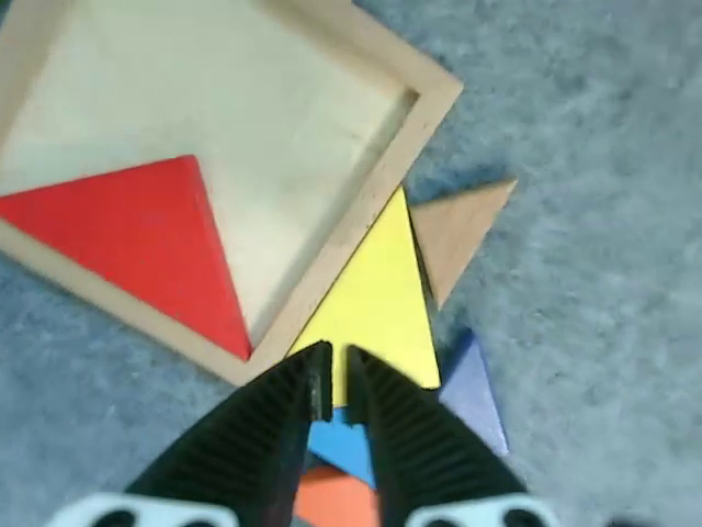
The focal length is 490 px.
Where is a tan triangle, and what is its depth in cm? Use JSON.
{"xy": [455, 225], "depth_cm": 15.6}
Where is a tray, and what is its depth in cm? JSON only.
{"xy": [428, 104], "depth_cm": 14.8}
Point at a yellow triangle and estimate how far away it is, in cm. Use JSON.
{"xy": [373, 309], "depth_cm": 16.2}
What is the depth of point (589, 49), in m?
0.152
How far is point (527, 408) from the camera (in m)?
0.178
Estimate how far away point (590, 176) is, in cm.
16.0
